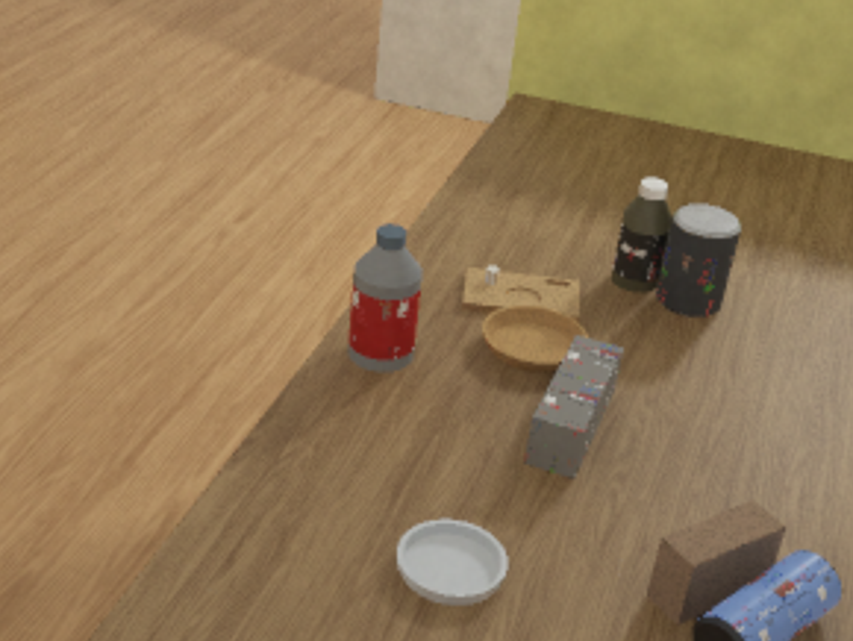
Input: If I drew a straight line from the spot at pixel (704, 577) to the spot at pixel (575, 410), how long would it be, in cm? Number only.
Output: 22.0
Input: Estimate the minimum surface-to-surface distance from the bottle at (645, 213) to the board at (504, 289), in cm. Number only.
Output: 4.7
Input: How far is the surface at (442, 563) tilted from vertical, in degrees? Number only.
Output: 90
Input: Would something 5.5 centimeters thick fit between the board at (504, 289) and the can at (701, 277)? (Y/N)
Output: Y.
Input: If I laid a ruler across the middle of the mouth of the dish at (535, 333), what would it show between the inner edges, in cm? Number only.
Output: 10.4
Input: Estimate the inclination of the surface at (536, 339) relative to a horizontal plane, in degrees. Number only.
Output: 0
